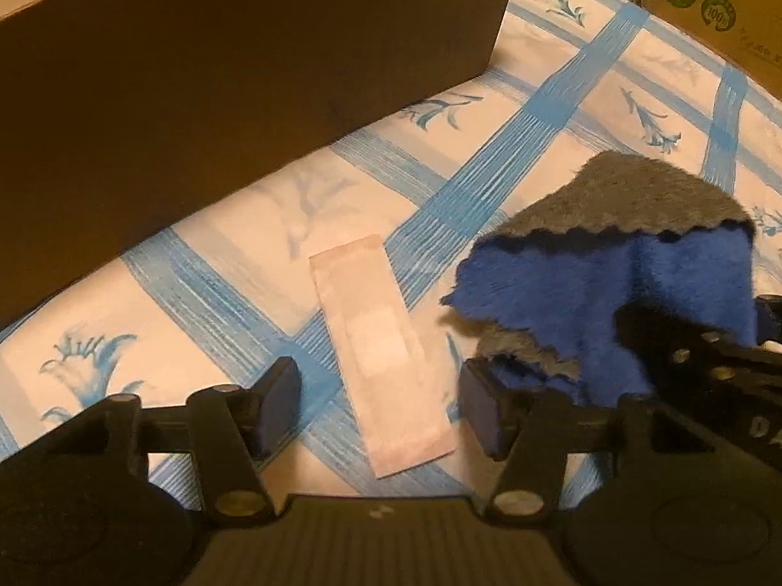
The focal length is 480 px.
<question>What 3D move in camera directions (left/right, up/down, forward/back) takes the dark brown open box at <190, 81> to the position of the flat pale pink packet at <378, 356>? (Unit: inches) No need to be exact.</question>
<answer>Right 3 inches, down 4 inches and forward 1 inch</answer>
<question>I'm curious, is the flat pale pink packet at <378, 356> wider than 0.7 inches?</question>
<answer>Yes</answer>
